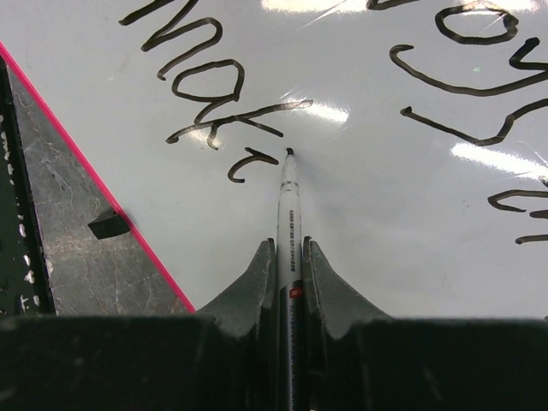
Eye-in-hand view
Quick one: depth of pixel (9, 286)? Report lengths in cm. I'd say 26.3 cm.
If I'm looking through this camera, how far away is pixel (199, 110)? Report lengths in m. Its depth is about 0.197 m.
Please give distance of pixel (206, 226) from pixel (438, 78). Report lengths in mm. approx 152 mm
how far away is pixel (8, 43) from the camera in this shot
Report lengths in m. Somewhere near 0.218 m.
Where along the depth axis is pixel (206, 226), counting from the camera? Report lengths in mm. Depth: 232 mm.
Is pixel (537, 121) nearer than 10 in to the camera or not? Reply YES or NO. YES.
